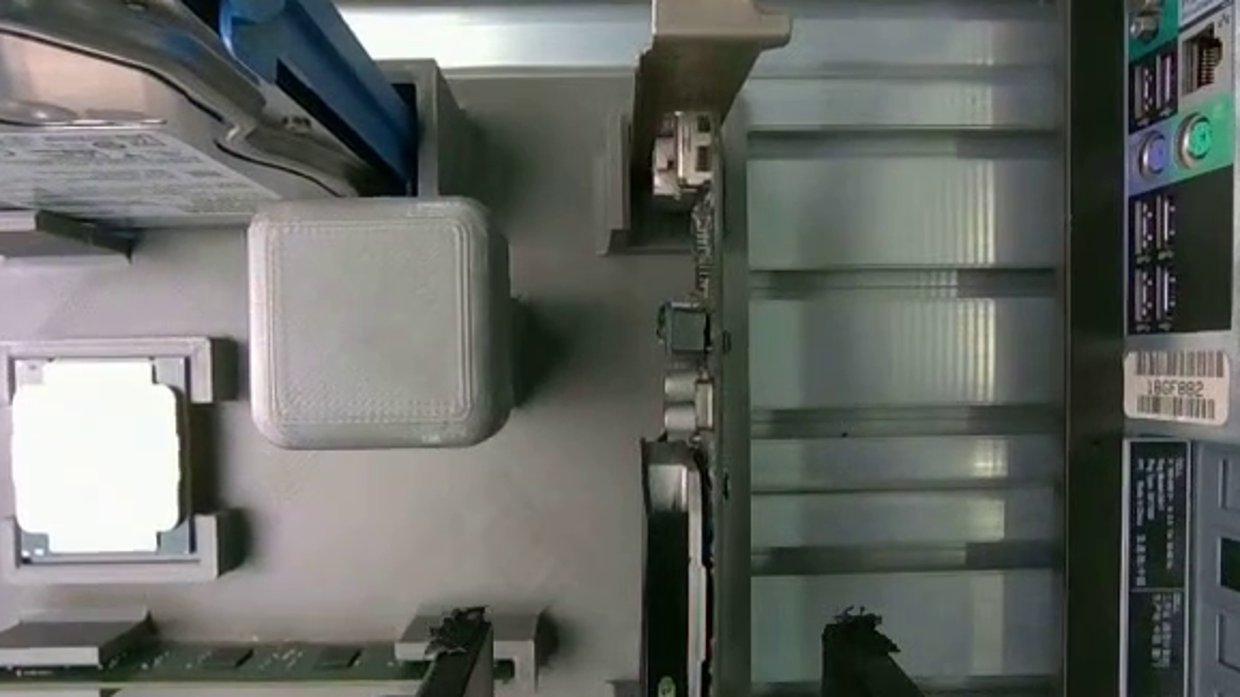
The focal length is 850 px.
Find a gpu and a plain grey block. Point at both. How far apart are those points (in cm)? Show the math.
Gpu: pixel (678, 513), depth ~ 16.2 cm
Plain grey block: pixel (380, 322), depth ~ 9.4 cm
Offset across the image ~ 5.0 cm
Depth offset = 16.2 - 9.4 = 6.8 cm
Straight-line distance = sqrt(offset across the image**2 + depth offset**2) = sqrt(5.0**2 + 6.8**2) = 8.4 cm
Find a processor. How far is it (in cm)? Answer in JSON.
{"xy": [101, 449], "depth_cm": 21.9}
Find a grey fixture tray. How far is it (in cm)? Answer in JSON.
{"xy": [552, 513], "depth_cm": 23.7}
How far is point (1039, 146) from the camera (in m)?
0.238
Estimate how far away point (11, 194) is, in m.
0.181
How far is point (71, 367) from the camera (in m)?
0.219
